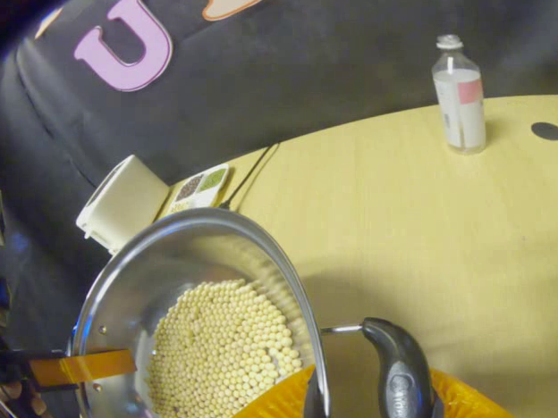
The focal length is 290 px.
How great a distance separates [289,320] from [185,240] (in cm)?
11.3

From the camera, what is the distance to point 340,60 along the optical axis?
454 mm

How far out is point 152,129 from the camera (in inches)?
25.15

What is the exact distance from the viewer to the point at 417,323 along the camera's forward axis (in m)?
0.232

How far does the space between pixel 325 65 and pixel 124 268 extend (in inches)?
18.62

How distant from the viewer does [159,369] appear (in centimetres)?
23.0

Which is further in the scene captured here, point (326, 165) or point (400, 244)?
point (326, 165)

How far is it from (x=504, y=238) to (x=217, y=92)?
0.581 metres

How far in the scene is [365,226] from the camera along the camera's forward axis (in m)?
0.352

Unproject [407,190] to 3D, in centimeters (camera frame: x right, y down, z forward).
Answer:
(16.8, -3.1, 35.6)

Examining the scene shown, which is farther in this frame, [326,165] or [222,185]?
[222,185]

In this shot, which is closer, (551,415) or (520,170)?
(551,415)

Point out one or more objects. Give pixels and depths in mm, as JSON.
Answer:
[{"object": "yellow table", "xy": [552, 279], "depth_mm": 175}, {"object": "bottle", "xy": [460, 98], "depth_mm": 285}, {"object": "pot", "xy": [140, 279], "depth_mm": 260}]

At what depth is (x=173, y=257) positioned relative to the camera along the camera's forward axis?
0.253 metres

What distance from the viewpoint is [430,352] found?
0.670 feet

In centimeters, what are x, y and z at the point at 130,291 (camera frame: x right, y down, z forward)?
(-16.0, 8.4, 25.9)

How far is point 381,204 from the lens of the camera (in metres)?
0.363

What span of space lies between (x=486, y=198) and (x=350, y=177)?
20.9cm
